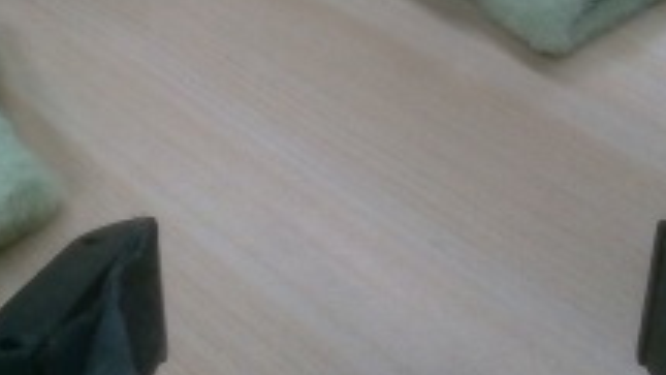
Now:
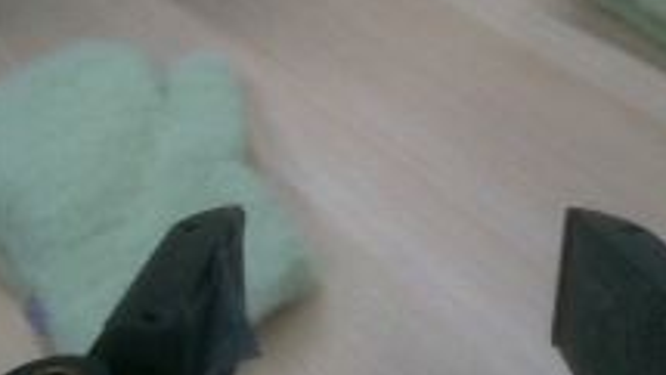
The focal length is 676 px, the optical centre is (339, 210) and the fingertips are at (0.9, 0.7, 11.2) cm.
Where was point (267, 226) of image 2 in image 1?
out of view
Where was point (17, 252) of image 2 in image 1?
out of view
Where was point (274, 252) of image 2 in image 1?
[1, 174]
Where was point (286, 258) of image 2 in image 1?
[15, 180]
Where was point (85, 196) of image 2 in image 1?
out of view
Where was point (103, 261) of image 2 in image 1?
out of view
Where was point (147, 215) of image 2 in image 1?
out of view
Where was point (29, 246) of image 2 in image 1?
out of view
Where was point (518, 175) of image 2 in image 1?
[255, 91]
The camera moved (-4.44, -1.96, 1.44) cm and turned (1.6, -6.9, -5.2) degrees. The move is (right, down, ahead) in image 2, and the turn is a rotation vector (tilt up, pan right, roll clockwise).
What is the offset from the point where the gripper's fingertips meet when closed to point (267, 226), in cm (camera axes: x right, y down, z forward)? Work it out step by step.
In image 1: out of view, so can't triangulate
Depth ≈ 15.4 cm
Right of the camera = (x - centre x) · depth / focal length = (267 - 339) · 15.4 / 676 = -1.6 cm
Down from the camera = (y - centre y) · depth / focal length = (226 - 210) · 15.4 / 676 = 0.4 cm
Offset = (right, down, depth) - fingertips = (-1.6, 0.4, 15.4) - (0.9, 0.7, 11.2) = (-2.5, -0.3, 4.2) cm
Between the fingers? no
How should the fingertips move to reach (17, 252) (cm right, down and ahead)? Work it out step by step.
In image 1: out of view, so can't triangulate
Depth ≈ 16.1 cm
Right of the camera = (x - centre x) · depth / focal length = (17 - 339) · 16.1 / 676 = -7.7 cm
Down from the camera = (y - centre y) · depth / focal length = (252 - 210) · 16.1 / 676 = 1.0 cm
Offset = (right, down, depth) - fingertips = (-7.7, 1.0, 16.1) - (0.9, 0.7, 11.2) = (-8.6, 0.3, 4.9) cm
Between the fingers? no
